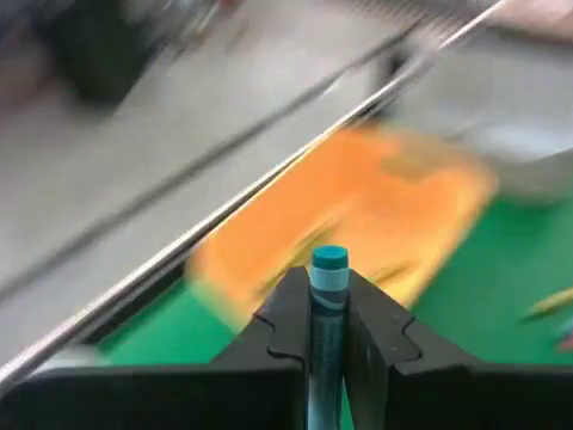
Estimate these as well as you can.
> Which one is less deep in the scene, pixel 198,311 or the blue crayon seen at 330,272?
The nearer to the camera, of pixel 198,311 and the blue crayon seen at 330,272, is the blue crayon seen at 330,272.
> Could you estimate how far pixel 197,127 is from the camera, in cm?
Looking through the camera, pixel 197,127 is about 200.6 centimeters away.
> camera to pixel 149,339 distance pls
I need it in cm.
The z-distance from the camera to pixel 149,339 is 33.1 centimeters.
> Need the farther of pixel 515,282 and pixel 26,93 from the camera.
Comparing how far pixel 515,282 and pixel 26,93 are from the camera, the farther is pixel 26,93.
